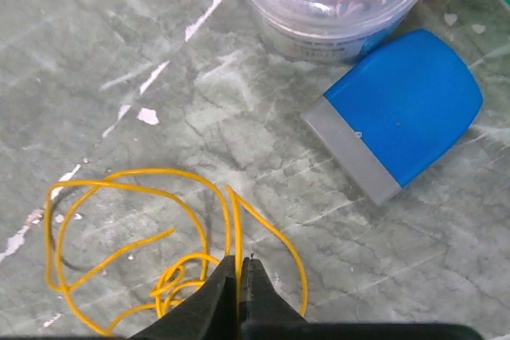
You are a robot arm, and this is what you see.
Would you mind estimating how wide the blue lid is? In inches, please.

Around 1.6 in.

